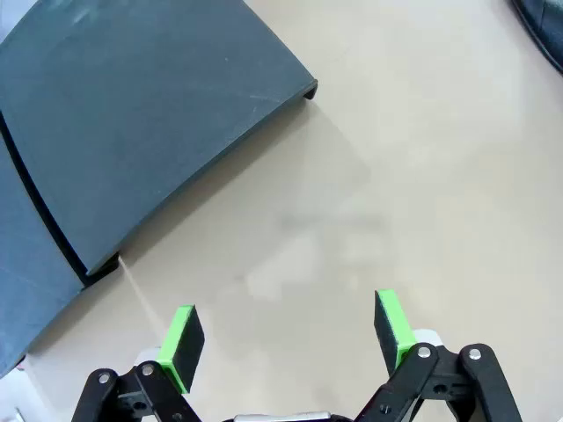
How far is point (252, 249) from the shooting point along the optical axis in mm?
251

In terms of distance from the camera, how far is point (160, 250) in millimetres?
264

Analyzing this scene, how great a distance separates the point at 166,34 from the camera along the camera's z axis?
19.1 centimetres

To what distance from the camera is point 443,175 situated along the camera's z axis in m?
0.23

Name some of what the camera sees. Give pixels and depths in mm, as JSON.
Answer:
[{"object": "stand", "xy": [133, 114], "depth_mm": 198}]

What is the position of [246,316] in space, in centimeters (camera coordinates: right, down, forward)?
(-2.9, 8.1, 24.6)

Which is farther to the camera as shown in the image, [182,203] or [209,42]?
[182,203]

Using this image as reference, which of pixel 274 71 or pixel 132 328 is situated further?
pixel 132 328

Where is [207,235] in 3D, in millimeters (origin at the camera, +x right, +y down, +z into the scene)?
(-62, 16, 259)

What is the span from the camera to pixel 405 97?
0.24 meters

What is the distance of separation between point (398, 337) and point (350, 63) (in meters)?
0.23

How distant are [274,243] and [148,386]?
0.563 ft

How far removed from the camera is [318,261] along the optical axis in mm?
242

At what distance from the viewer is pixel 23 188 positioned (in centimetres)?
20.1

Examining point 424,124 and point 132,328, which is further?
point 132,328

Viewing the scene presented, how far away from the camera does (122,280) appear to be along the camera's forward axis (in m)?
0.27

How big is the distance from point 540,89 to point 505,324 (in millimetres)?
225
